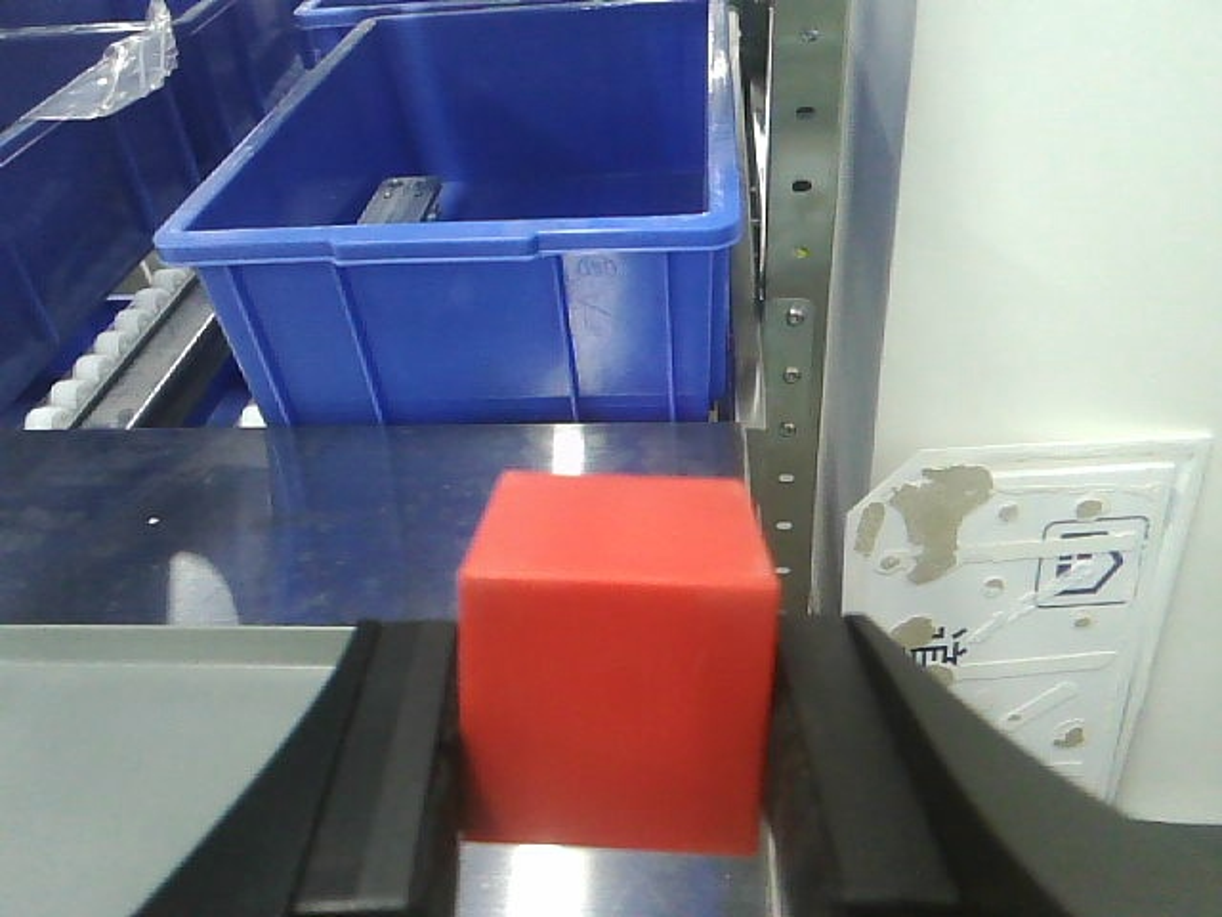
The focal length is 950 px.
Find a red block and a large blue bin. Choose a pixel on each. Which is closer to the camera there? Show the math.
Red block: pixel (621, 597), depth ≈ 9.5 cm
Large blue bin: pixel (562, 295), depth ≈ 55.6 cm
Compare the depths: 9.5 < 55.6
Closer: red block
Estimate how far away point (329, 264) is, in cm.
55.4
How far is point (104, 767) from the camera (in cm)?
38.8
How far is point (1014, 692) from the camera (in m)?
0.951
